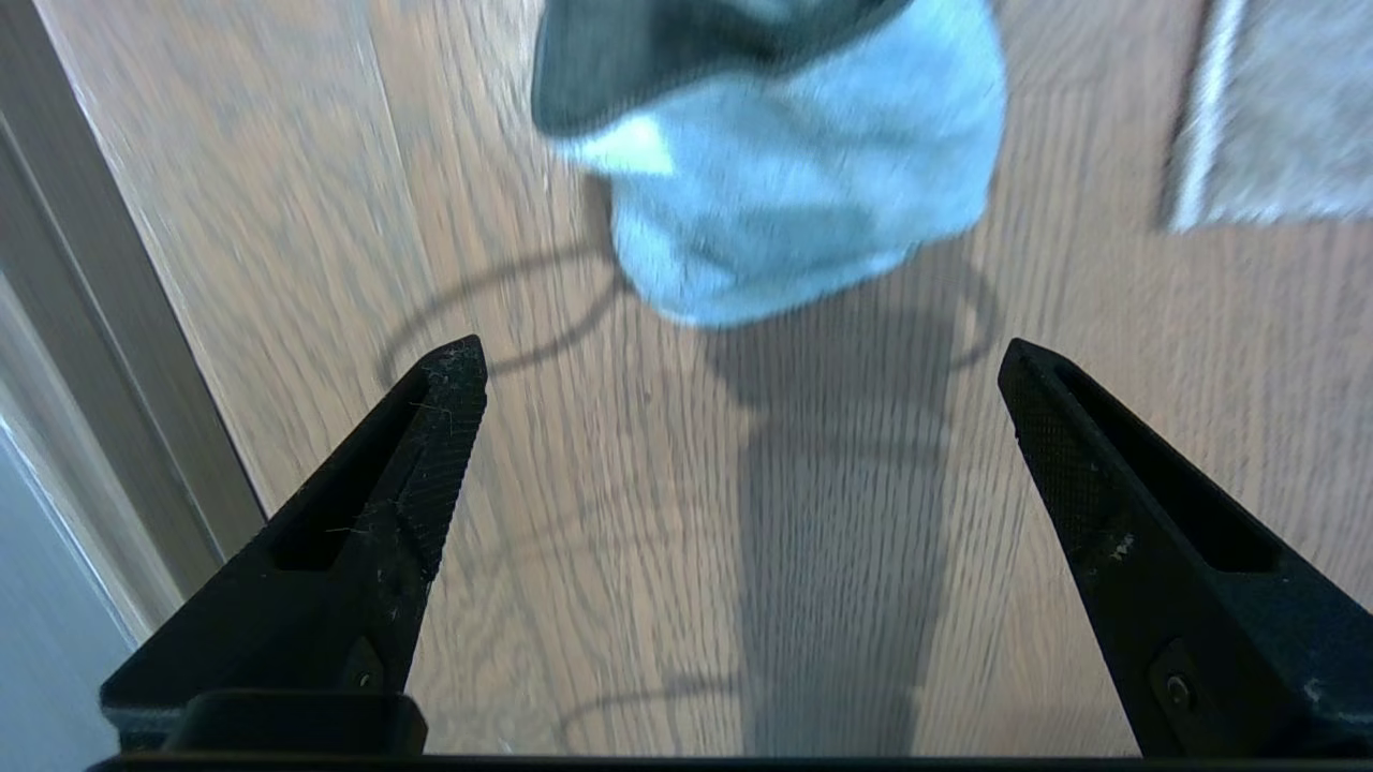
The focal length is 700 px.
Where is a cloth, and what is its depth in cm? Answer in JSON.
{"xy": [784, 121], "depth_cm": 19.1}
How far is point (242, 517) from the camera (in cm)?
33.2
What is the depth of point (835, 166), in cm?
20.2
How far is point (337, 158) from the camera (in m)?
0.261
